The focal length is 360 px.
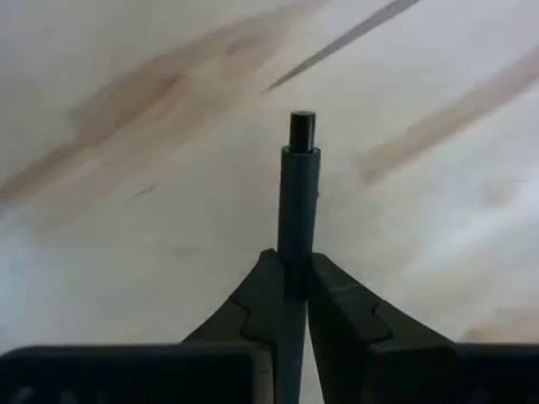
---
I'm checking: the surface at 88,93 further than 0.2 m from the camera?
no
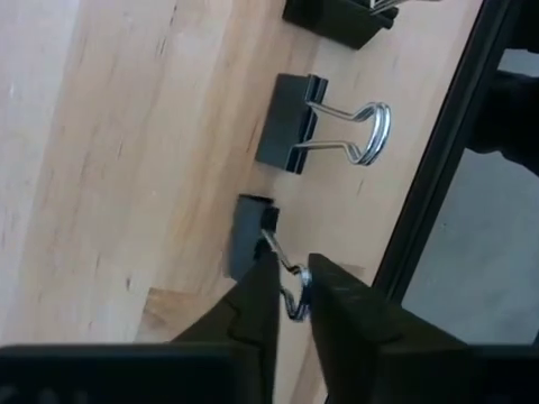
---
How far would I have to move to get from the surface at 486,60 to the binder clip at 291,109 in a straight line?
Just about 0.097 m.
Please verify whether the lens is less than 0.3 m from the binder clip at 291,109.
yes
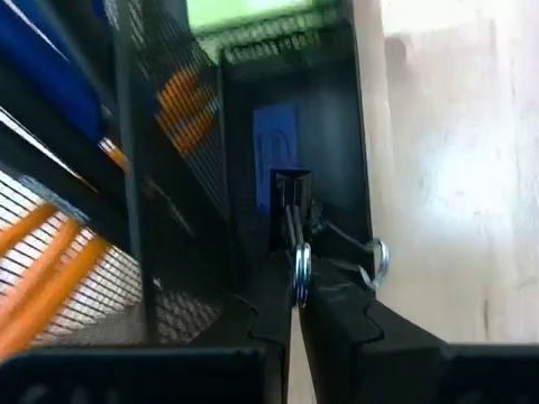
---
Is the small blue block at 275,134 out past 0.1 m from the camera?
yes
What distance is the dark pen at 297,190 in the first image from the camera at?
I'd estimate 0.097 m.
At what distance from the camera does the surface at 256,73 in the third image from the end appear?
That's 0.104 m.
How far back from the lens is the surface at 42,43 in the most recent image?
The camera is 0.093 m from the surface at 42,43 in the most recent image.
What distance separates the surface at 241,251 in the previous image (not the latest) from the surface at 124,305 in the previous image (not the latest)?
About 0.050 m.
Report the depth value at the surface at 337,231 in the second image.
Roughly 0.161 m.
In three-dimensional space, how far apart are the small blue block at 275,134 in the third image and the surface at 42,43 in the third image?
My estimate is 0.102 m.
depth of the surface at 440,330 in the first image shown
0.160 m.
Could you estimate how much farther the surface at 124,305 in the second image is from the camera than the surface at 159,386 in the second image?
It's 0.102 m farther away.
